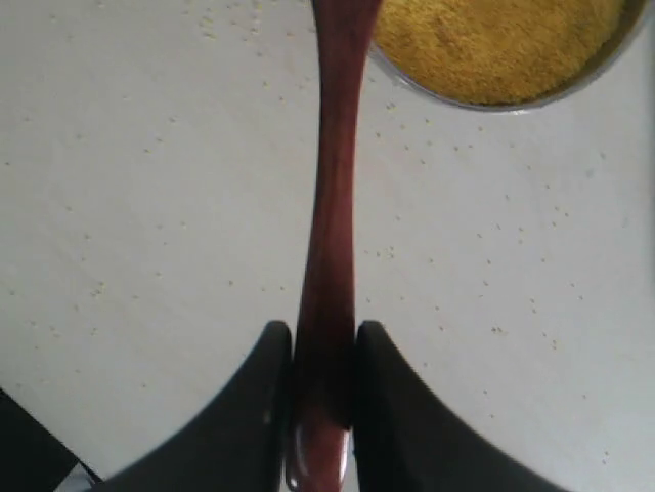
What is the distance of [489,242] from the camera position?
301 millimetres

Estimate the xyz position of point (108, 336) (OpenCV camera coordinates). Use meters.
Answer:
(-0.125, 0.064, 0.293)

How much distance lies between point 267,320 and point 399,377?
216 mm

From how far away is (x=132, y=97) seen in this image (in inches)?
10.39

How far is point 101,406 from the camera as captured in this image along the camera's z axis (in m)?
0.302

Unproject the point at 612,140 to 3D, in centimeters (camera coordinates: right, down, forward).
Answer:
(16.5, -4.8, 29.3)

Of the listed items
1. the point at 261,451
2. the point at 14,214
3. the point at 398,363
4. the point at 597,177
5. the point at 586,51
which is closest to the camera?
the point at 261,451

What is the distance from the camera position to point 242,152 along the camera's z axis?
0.275 metres

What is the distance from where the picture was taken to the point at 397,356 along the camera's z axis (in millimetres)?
101

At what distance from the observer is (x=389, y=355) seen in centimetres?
10.0

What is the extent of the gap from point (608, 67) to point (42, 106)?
26.9cm

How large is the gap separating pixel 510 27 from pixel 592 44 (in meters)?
0.038

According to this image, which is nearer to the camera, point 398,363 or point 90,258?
point 398,363

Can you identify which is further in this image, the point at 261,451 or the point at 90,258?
the point at 90,258

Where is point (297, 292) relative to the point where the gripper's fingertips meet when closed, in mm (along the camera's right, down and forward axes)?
(-16, 8, 177)

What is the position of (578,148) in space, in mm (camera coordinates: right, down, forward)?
(145, -44, 292)

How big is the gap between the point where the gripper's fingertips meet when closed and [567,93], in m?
0.167

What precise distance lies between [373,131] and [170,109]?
0.109 metres

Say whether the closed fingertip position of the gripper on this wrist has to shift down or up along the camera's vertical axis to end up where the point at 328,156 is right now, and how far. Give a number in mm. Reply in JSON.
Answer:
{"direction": "up", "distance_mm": 46}

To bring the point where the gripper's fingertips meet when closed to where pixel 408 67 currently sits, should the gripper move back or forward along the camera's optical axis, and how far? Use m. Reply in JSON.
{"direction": "forward", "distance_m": 0.100}

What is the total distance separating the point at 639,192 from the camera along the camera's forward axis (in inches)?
11.89

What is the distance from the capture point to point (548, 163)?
0.292m

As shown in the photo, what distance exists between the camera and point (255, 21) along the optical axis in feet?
0.854

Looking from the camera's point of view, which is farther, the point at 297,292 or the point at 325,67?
the point at 297,292

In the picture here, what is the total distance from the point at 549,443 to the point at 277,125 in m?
0.271

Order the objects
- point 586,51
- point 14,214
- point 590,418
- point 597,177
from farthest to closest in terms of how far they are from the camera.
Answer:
point 590,418
point 597,177
point 14,214
point 586,51

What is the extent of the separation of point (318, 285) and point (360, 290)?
7.87 inches
